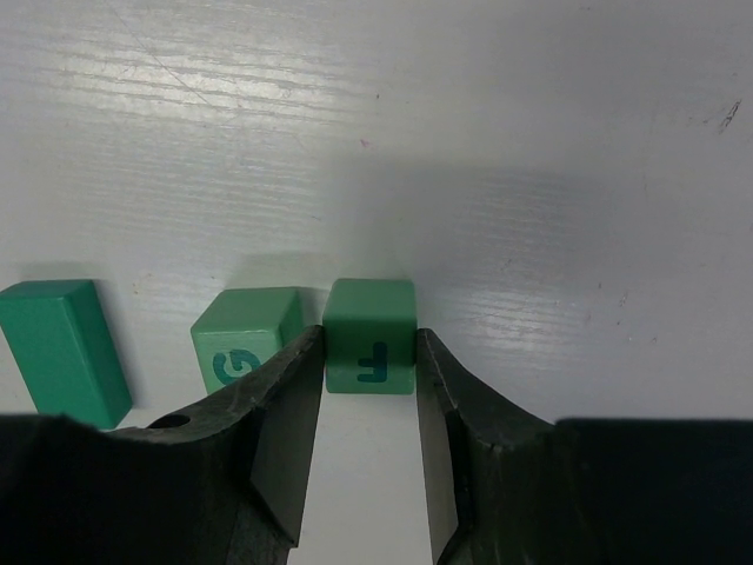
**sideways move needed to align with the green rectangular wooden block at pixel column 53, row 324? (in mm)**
114 mm to the left

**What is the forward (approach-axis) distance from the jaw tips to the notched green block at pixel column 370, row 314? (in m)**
about 0.005 m

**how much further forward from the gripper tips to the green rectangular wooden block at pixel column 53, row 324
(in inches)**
about 0.4 in

